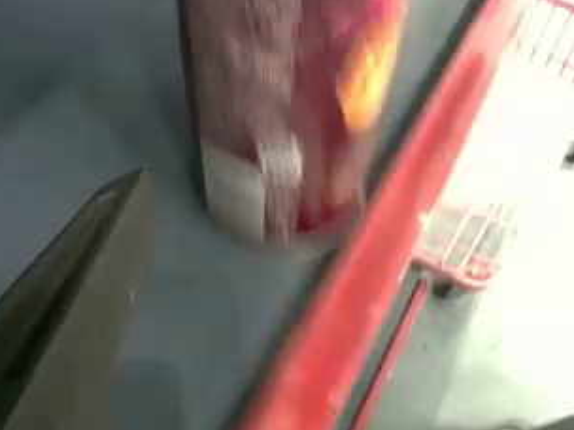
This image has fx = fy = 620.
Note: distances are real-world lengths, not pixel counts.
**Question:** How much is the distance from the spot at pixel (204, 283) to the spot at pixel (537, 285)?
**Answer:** 1.228 meters

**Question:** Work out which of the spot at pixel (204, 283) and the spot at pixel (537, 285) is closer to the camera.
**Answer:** the spot at pixel (204, 283)

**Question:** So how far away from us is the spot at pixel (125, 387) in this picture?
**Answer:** 0.206 meters

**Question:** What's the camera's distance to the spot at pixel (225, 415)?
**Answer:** 0.201 meters

